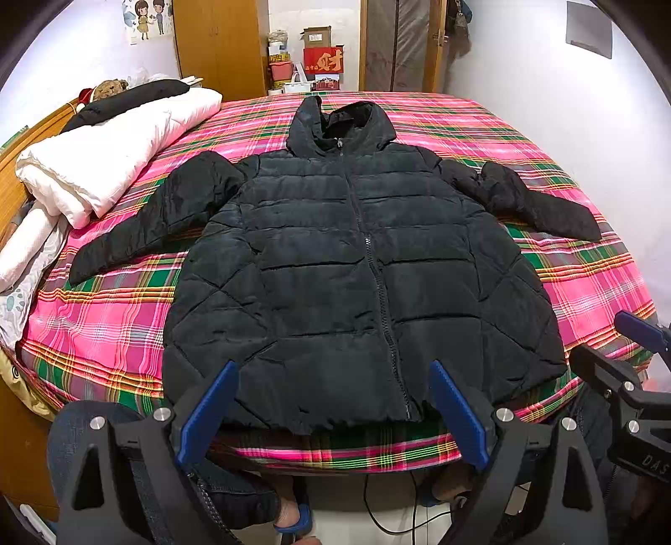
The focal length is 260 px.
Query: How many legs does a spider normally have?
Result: Eight legs
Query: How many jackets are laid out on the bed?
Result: One jacket
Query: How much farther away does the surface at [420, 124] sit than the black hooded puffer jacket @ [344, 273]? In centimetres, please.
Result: 41.9 cm
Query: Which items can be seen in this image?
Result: A black jacket, a plaid bed cover, white bedding, stacked boxes, a wooden cabinet and grippers with blue pads are visible.
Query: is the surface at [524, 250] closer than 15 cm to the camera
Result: no
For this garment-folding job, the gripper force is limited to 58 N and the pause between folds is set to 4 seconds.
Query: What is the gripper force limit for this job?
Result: The gripper force limit is 58 N.
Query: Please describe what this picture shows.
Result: A black puffer jacket is spread out on a bed with a pink plaid cover, with gripper arms bearing blue pads visible in the foreground.
